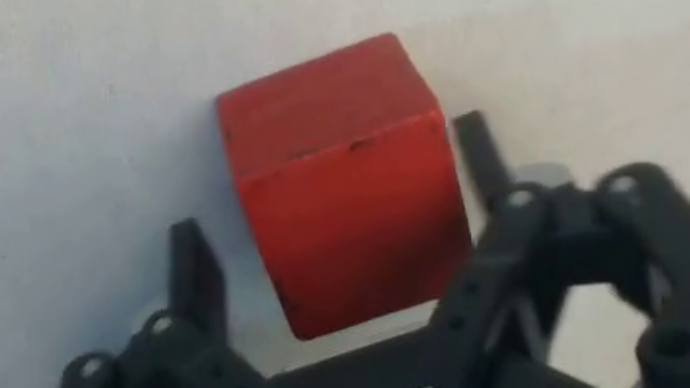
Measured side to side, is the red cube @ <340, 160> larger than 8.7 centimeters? no
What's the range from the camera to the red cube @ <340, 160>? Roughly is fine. ~22 centimeters
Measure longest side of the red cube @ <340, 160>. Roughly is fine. ~7 centimeters
